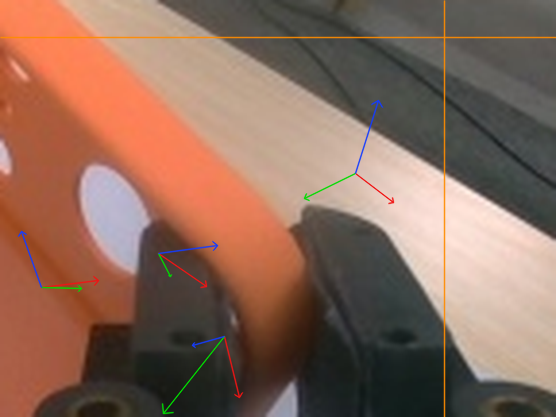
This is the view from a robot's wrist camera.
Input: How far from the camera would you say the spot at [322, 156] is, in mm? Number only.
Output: 363
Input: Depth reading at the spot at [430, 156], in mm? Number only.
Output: 1462
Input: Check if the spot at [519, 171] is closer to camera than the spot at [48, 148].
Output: no
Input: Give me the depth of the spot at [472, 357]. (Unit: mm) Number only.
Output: 324
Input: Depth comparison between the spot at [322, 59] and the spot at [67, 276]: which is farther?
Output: spot at [322, 59]
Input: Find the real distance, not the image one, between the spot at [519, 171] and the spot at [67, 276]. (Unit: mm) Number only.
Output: 1463
